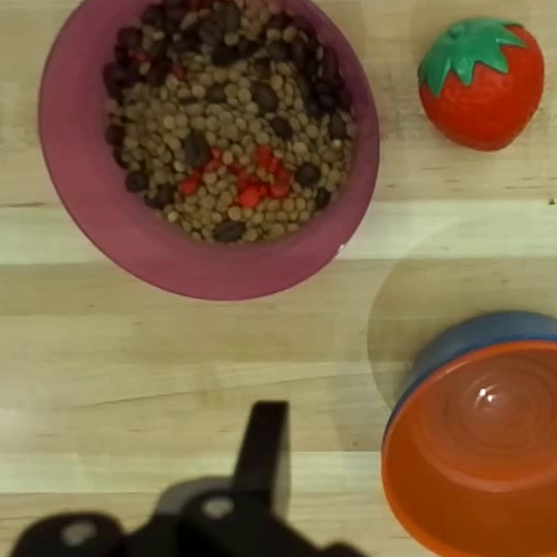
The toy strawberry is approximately 0.044 metres in width.
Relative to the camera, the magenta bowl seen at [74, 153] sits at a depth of 0.282 metres.
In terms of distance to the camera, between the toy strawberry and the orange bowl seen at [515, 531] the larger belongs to the orange bowl.
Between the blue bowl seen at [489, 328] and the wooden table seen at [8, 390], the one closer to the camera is the blue bowl.
